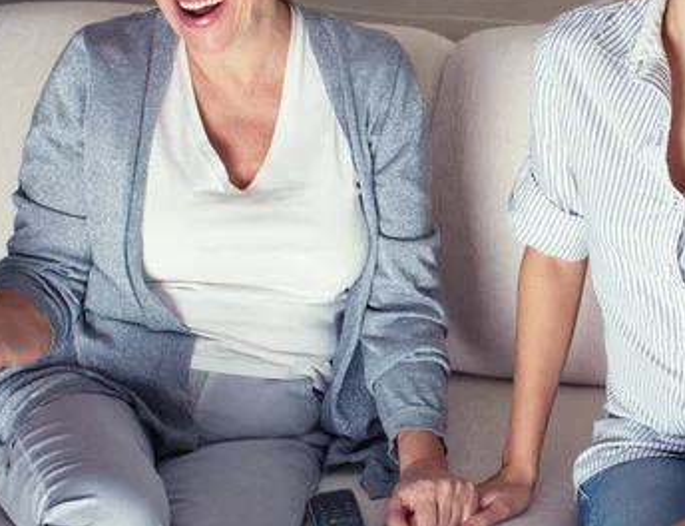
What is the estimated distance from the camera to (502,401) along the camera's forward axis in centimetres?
202

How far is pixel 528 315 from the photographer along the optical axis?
5.66 feet

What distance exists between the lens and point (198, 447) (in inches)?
70.2

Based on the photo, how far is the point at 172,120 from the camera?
1.81 m

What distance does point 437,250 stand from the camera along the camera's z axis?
2.02 metres

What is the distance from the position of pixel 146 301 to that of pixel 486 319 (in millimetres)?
496

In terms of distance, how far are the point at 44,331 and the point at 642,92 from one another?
76 cm

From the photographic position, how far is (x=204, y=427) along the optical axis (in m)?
1.79

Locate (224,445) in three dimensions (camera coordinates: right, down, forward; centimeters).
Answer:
(-14, 22, 178)

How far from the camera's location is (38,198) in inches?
71.5

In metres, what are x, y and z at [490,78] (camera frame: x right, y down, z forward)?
(0.20, -0.25, 1.99)

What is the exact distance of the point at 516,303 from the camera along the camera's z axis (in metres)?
1.90

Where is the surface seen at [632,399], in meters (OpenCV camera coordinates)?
(0.33, 0.15, 1.65)

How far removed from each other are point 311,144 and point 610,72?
1.29ft

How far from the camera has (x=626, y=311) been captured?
5.37ft

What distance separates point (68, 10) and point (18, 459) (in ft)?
2.62

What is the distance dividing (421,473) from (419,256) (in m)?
0.29

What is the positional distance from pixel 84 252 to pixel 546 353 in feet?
1.91
